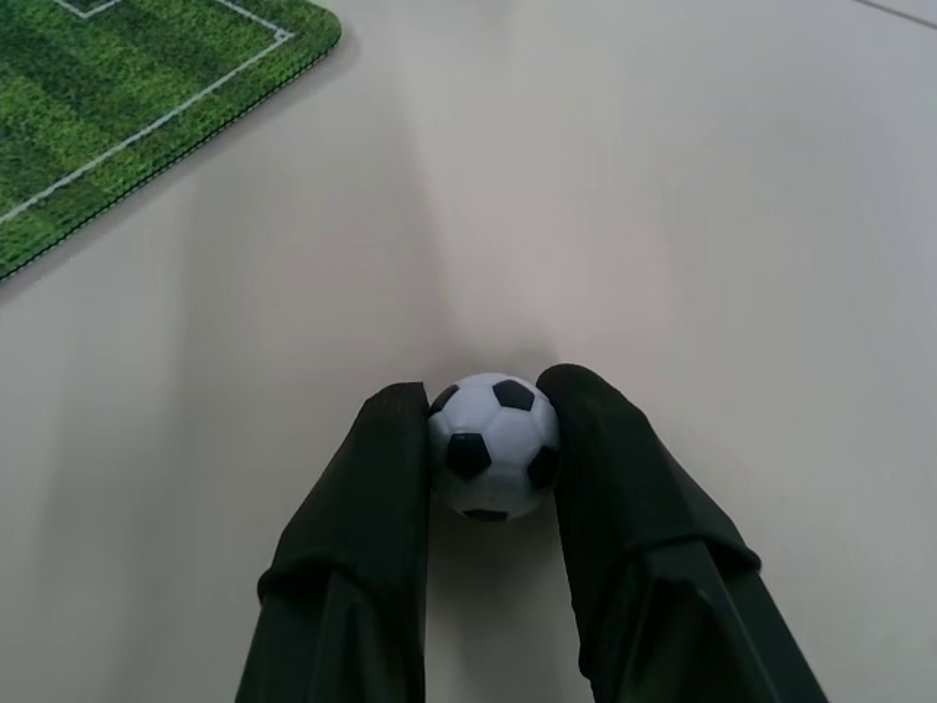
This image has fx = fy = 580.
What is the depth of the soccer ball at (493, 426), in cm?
8.4
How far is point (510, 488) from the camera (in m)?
0.081
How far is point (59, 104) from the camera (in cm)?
13.8
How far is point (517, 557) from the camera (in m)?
0.094
